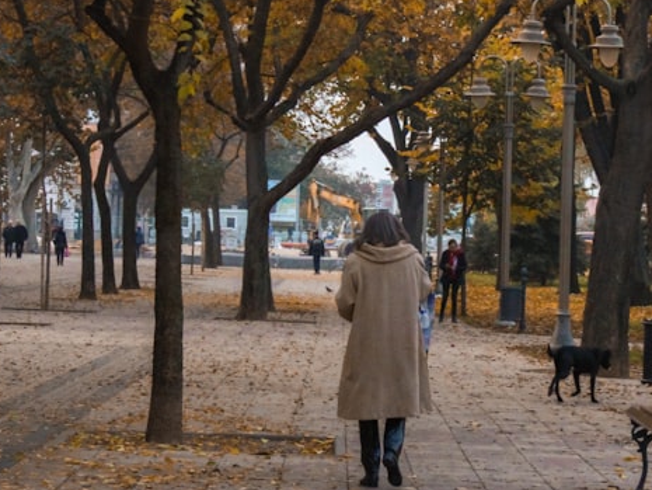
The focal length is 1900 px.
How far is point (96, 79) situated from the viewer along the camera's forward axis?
37296mm

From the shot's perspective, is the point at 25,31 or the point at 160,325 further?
the point at 25,31

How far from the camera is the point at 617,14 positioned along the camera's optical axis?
33.9 m

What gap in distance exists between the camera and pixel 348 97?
4433cm

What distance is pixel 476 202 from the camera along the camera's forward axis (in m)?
39.5

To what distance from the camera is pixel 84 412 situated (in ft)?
52.9

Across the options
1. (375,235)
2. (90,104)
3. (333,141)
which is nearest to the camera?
(375,235)

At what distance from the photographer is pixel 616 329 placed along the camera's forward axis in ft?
75.5

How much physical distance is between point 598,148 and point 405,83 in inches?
323

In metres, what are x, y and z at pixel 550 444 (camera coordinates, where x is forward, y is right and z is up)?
(14.48, 1.72, -1.52)

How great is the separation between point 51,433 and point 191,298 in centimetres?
2918

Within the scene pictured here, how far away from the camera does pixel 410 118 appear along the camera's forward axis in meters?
49.6

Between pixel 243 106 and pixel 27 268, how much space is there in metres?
33.2

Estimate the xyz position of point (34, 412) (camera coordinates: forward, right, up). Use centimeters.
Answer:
(1592, -241, -138)

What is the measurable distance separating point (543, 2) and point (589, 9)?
429 centimetres

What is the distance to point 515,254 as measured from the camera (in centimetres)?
5161

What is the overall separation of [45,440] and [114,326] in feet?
55.1

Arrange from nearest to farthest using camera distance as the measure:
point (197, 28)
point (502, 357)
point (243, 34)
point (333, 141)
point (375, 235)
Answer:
point (375, 235) < point (197, 28) < point (502, 357) < point (333, 141) < point (243, 34)

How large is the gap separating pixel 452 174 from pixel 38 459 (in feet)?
89.4

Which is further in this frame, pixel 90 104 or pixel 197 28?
pixel 90 104

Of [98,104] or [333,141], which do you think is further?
[98,104]

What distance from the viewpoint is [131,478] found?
11.7 meters

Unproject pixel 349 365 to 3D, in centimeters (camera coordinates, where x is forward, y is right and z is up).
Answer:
(1155, 15, -73)
